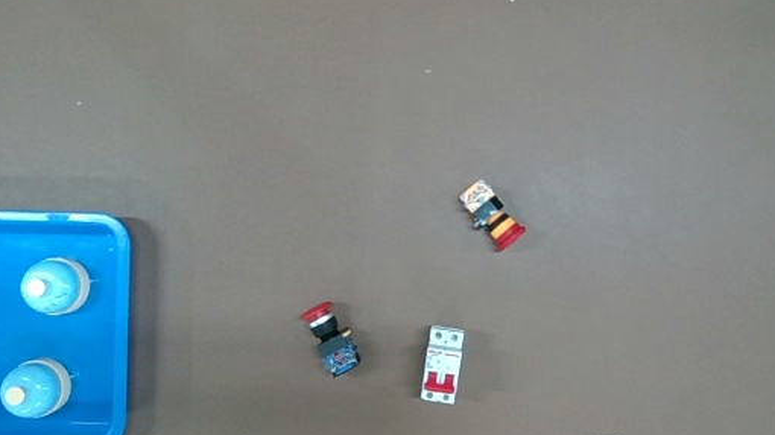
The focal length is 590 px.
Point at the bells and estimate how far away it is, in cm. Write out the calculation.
Location: (55, 285)
Endpoints: (55, 257), (55, 315)
Size in pixels = 315 − 257 = 58 px
Real size ≈ 6.3 cm
Distance = focal length × real size / size in pixels = 590 × 6.3 / 58 = 64.1 cm
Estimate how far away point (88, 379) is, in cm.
66.6
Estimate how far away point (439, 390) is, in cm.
59.7
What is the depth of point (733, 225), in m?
0.67
